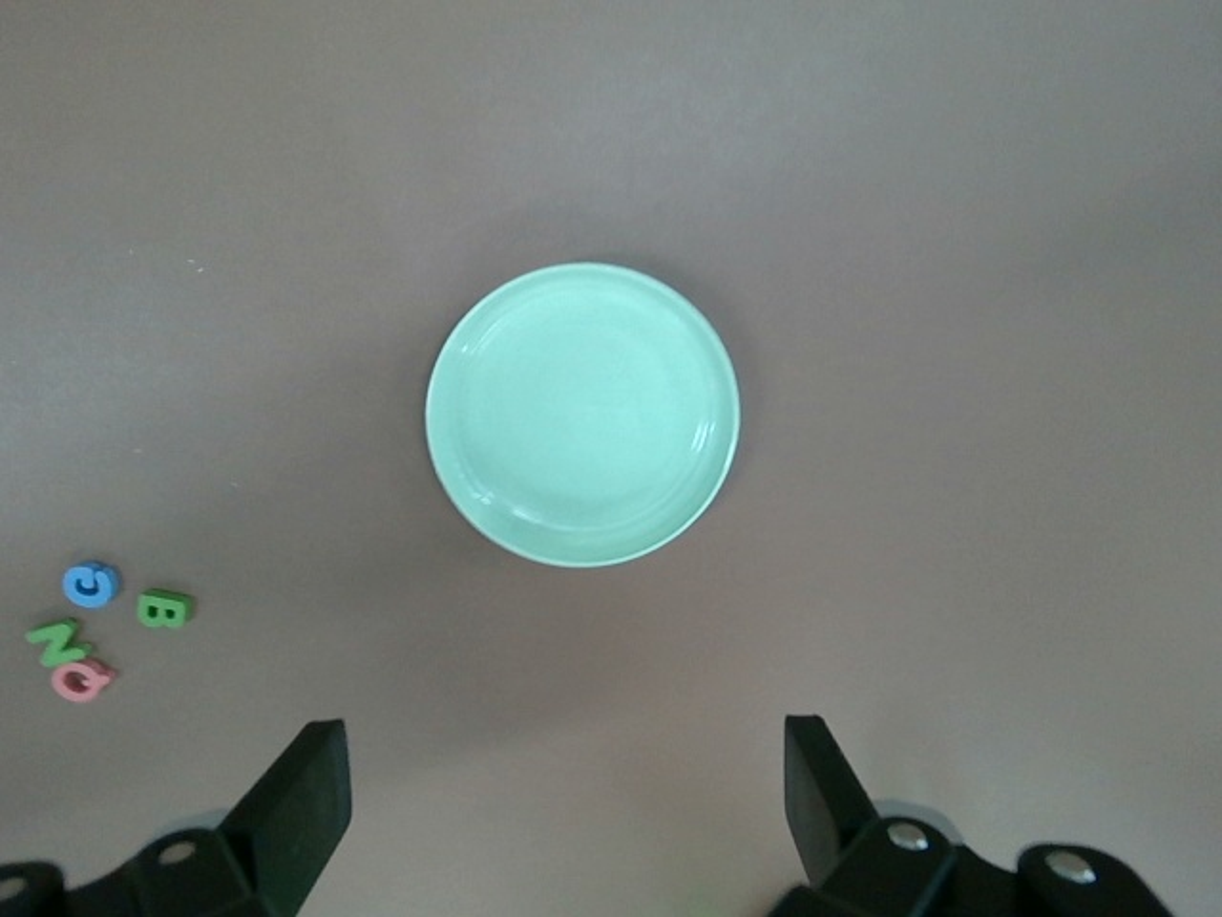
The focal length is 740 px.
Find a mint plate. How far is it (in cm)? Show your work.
Pixel: (583, 413)
Opposite edges: (473, 525), (692, 306)
Size in pixels = √((692 − 473)² + (525 − 306)²) = 310 px
True size ≈ 19.8 cm
Distance = focal length × true size / size in pixels = 740 × 19.8 / 310 = 47.3 cm
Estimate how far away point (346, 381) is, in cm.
47.7
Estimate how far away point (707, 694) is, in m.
0.562
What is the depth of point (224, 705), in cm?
54.5
